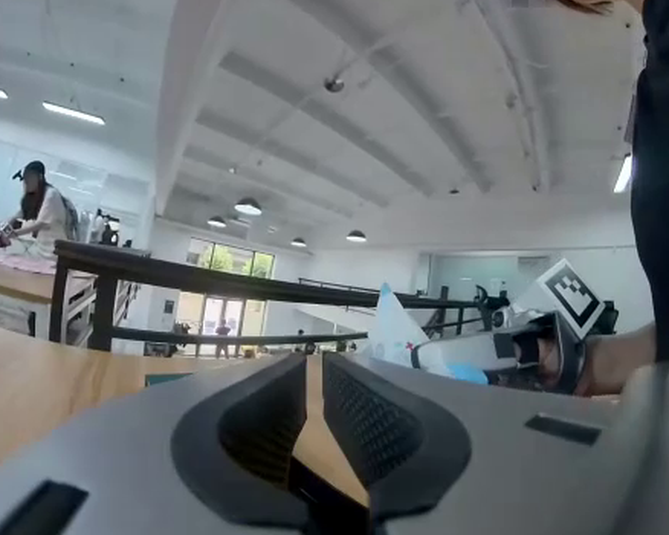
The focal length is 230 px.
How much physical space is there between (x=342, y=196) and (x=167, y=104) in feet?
18.30

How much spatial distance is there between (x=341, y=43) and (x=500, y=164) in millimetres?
3814

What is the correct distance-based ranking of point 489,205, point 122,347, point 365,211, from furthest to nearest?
point 365,211, point 489,205, point 122,347

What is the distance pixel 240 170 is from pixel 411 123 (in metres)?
4.21

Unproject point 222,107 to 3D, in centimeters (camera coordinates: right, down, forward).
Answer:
(-208.7, -293.5, 337.2)

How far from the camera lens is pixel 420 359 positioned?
0.17 meters

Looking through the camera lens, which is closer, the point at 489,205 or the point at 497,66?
the point at 497,66

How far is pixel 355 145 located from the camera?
13.314 ft

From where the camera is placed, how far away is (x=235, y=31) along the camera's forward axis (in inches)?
73.00

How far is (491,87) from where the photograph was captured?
2181mm

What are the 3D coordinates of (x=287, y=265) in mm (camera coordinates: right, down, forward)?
(-1497, -58, 7329)

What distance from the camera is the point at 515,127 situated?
8.253 ft

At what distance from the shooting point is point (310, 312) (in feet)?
25.69

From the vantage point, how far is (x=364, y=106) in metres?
3.18

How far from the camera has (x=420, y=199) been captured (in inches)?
246.33

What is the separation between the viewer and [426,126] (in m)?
3.07

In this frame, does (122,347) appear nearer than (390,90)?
Yes

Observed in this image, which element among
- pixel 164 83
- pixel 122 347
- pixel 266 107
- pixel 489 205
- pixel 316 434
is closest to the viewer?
pixel 316 434

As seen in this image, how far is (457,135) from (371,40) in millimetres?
2284

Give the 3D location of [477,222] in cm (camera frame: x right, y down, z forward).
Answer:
(362.2, -105.4, 526.6)

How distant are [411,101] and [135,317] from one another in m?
5.27

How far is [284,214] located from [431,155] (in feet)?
14.88

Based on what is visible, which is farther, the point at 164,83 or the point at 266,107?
the point at 266,107
